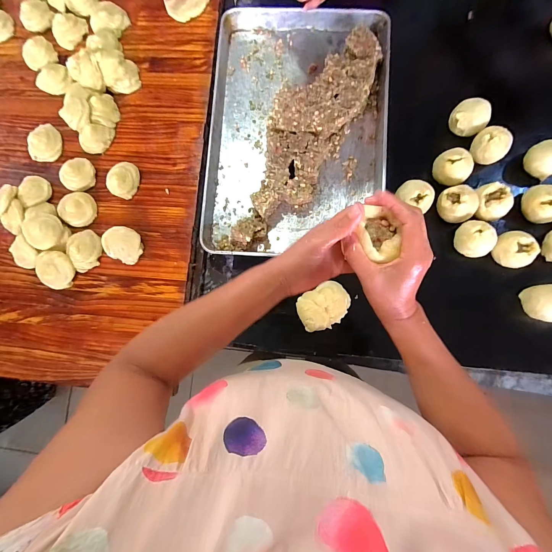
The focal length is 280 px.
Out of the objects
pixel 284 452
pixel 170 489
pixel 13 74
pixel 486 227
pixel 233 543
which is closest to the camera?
pixel 233 543

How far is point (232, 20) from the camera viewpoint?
2.259 feet

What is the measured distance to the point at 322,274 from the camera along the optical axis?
0.353m

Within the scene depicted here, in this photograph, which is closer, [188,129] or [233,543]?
[233,543]

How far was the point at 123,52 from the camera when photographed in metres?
0.694

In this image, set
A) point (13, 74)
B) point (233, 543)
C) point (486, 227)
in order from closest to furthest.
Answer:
1. point (233, 543)
2. point (486, 227)
3. point (13, 74)

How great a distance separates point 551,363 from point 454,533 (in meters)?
0.677

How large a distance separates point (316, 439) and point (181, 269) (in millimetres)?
507

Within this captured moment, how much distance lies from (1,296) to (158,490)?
2.456ft

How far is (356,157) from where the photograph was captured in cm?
66.7

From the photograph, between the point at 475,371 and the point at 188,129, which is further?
the point at 188,129

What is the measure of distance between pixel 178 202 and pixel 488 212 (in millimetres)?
688

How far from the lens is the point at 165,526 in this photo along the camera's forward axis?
0.165m

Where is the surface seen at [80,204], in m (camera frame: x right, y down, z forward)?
(-0.449, -0.164, 0.640)

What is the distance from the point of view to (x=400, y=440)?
0.802 ft

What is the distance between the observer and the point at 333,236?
292 millimetres

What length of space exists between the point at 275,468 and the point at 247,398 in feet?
0.241

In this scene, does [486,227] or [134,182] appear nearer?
[486,227]

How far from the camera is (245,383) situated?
0.961 feet

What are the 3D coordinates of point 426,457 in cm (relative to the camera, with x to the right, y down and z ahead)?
(12.4, 15.0, 23.0)

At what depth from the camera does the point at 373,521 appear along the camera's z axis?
197mm

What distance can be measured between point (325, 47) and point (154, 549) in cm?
93.3

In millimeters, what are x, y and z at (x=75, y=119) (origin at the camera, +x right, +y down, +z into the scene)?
(-469, -365, 651)
